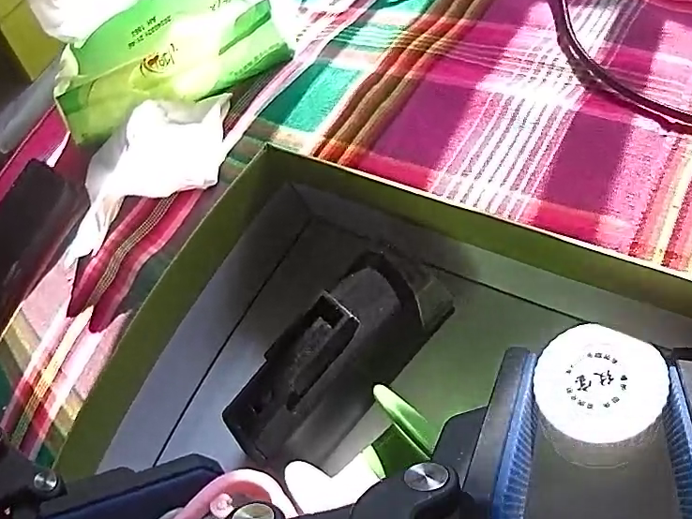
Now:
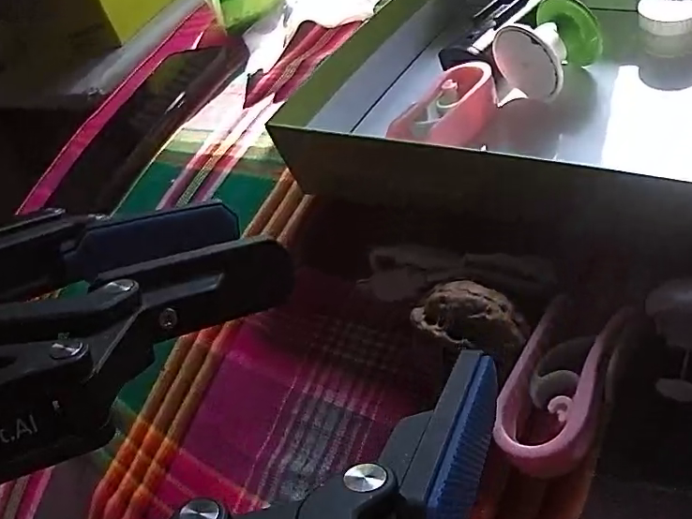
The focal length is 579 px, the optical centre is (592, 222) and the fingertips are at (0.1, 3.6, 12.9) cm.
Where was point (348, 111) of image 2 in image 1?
[146, 434]
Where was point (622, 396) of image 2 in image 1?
out of view
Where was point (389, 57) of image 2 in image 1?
[191, 343]
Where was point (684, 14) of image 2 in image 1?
[624, 431]
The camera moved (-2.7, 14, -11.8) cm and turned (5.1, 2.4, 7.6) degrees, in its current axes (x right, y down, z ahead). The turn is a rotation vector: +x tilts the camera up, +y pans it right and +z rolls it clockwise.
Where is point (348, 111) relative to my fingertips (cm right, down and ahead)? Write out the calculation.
Same point in image 1: (146, 434)
Lens distortion: too large to triangulate
Depth by eye: about 21.7 cm
Right of the camera: about -9.9 cm
Down from the camera: about -4.5 cm
From the fingertips = (right, down, depth) - fingertips = (-9.9, -4.5, 21.7) - (0.1, 3.6, 12.9) = (-10.0, -8.1, 8.8) cm
Would closing now pinch that exact spot? no
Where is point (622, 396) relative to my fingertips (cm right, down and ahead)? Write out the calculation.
Same point in image 1: out of view, so can't triangulate
Depth by eye: about 14.4 cm
Right of the camera: about 0.8 cm
Down from the camera: about 4.5 cm
From the fingertips = (right, down, depth) - fingertips = (0.8, 4.5, 14.4) - (0.1, 3.6, 12.9) = (0.7, 0.9, 1.5) cm
Would closing now pinch that exact spot? maybe
